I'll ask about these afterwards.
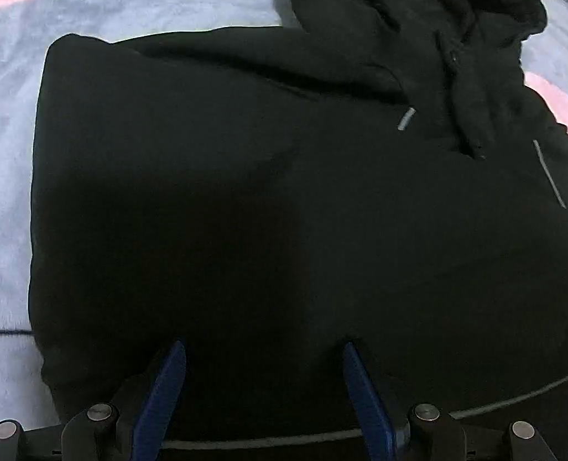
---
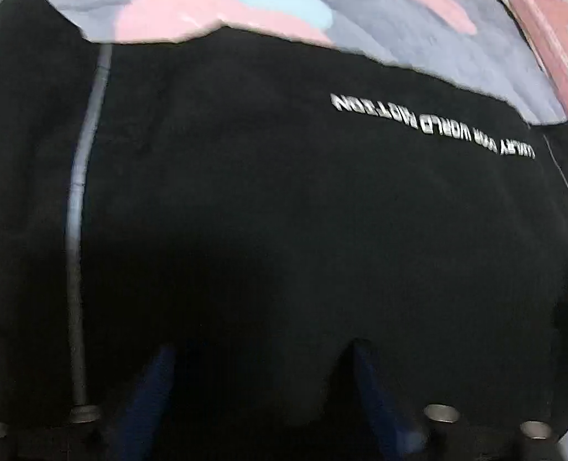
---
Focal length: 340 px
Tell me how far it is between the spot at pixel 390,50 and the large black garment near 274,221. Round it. Around 29cm.
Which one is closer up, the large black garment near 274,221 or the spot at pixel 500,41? I'd say the large black garment near 274,221.
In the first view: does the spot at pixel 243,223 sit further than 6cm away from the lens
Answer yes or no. Yes.
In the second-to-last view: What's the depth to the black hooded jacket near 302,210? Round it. Its depth is about 13cm.
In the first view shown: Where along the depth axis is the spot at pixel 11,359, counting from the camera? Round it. Roughly 9cm.
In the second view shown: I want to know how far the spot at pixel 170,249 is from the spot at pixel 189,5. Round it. About 24cm, straight-line.
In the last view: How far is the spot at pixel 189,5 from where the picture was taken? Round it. About 25cm from the camera.
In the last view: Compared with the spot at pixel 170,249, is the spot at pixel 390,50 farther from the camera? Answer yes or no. Yes.
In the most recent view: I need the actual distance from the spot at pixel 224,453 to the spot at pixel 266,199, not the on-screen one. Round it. That's roughly 11cm.
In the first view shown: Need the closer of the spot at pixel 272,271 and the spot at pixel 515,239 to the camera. The spot at pixel 272,271 is nearer the lens.
